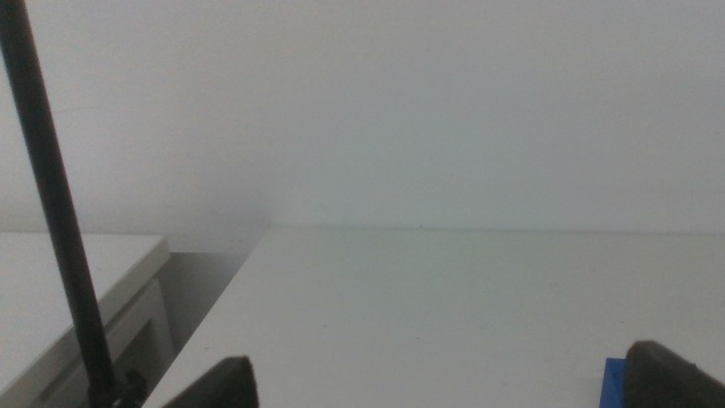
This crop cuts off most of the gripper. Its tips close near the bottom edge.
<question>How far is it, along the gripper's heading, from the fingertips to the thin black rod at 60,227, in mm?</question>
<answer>295mm</answer>
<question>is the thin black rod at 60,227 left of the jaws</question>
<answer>Yes</answer>
